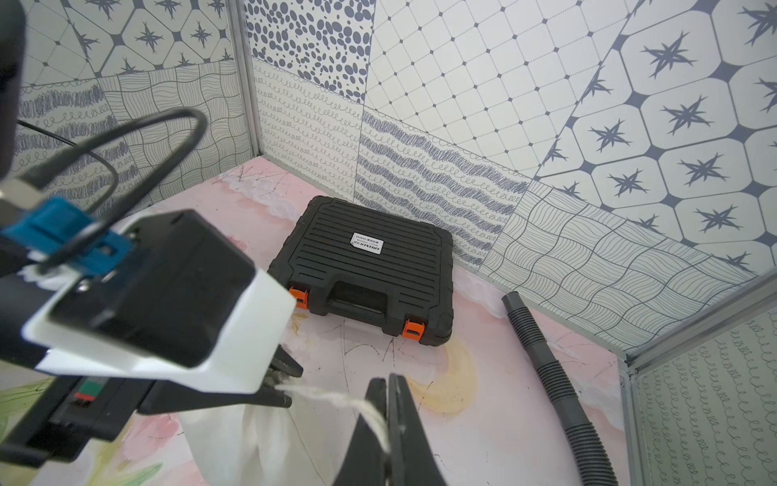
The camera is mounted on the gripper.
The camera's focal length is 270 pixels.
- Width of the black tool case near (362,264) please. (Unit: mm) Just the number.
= 356
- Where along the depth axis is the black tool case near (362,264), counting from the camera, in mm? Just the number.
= 563
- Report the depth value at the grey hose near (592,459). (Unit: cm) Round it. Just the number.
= 43
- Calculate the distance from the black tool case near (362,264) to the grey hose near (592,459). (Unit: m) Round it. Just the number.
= 0.49
